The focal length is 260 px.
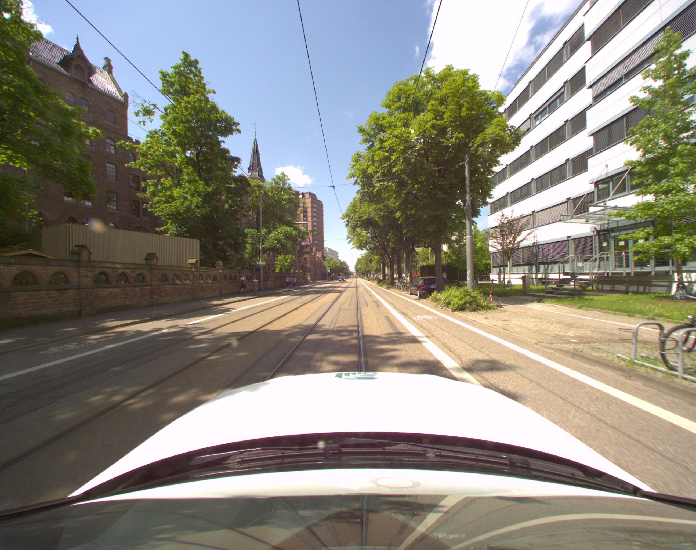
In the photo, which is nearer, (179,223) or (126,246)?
(126,246)

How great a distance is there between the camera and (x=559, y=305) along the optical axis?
11348 millimetres

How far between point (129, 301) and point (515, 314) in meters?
17.1

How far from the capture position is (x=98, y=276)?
37.0 feet

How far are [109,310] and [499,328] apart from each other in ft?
50.9

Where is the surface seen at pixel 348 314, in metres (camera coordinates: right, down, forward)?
(-0.18, 1.59, 10.19)

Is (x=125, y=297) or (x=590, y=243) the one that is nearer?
(x=125, y=297)

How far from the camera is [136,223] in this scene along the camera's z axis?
35.1m

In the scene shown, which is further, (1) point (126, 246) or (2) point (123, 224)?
(2) point (123, 224)

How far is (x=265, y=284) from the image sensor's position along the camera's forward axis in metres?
31.4

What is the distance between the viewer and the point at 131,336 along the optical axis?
291 inches

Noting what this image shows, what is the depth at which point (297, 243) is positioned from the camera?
42914 millimetres

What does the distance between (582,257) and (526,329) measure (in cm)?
1384

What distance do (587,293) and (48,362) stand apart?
2090 cm

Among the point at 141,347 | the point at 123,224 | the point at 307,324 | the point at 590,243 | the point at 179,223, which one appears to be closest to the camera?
the point at 141,347

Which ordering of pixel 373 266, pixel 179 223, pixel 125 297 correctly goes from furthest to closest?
pixel 373 266
pixel 179 223
pixel 125 297

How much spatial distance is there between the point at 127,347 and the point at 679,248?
758 inches

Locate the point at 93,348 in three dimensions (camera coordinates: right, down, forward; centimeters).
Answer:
(-620, 177, 623)

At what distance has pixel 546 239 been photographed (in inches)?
913

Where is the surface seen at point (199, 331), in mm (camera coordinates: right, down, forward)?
(-4474, 1673, 7589)

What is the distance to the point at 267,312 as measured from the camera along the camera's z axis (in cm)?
1161

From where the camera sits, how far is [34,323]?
28.9ft

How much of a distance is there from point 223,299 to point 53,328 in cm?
1062
